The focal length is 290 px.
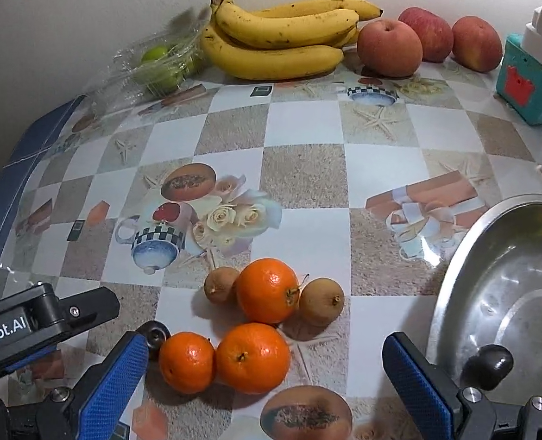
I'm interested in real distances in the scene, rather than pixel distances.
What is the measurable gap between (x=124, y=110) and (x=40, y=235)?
204 mm

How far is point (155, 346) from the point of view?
0.148 m

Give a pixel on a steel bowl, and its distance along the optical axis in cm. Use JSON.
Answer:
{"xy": [472, 259], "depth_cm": 13.3}

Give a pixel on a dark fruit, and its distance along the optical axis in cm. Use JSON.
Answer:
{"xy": [488, 366], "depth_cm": 10.6}

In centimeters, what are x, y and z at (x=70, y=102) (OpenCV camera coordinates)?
(-41.9, -26.6, 45.6)

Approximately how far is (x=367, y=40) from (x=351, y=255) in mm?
228

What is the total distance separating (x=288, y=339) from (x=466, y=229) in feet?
0.478

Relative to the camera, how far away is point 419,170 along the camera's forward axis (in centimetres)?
19.8

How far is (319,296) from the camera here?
0.146 metres

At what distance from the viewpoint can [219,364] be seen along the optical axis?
0.131 meters

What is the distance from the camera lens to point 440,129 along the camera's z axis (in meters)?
0.215

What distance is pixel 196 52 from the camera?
0.306 meters

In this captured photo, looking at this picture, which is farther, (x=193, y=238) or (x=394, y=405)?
(x=193, y=238)

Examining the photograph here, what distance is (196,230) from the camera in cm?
20.9

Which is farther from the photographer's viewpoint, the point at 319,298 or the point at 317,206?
the point at 317,206

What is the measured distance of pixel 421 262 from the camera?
0.164 meters

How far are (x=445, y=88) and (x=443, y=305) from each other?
0.833 feet

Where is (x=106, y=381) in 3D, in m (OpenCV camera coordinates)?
(-0.052, 0.049, 0.067)

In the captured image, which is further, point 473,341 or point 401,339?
point 473,341
